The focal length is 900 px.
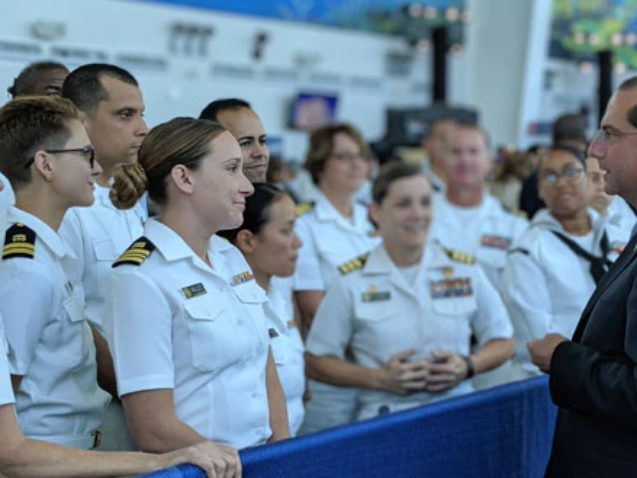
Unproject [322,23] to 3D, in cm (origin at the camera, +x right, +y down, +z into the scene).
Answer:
(6, -287, 1204)

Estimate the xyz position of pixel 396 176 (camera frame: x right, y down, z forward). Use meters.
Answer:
(0.28, -0.22, 3.23)

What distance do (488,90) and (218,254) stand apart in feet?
41.0

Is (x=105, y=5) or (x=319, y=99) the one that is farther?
(x=319, y=99)

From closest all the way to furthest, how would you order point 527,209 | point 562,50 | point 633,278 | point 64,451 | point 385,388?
1. point 64,451
2. point 633,278
3. point 385,388
4. point 527,209
5. point 562,50

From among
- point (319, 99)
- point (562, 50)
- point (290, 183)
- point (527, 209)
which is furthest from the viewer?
point (562, 50)

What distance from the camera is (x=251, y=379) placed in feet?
6.55

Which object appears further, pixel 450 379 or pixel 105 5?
pixel 105 5

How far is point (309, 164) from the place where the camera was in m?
4.26

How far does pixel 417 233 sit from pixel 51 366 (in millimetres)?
1481

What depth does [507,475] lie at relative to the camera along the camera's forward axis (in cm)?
233

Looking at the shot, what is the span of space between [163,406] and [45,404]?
1.13 ft

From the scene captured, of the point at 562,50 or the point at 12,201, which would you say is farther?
the point at 562,50

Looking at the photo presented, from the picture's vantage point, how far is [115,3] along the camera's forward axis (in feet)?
31.5

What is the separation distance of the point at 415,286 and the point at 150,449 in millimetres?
1435

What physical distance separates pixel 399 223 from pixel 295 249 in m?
0.47

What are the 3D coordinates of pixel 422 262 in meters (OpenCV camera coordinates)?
(0.37, 0.08, 3.15)

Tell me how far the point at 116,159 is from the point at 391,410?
1248mm

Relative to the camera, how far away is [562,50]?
563 inches

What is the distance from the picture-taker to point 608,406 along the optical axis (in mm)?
1769

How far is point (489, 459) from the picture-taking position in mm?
2274

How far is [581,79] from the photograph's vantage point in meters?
14.6

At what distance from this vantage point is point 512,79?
13786 millimetres
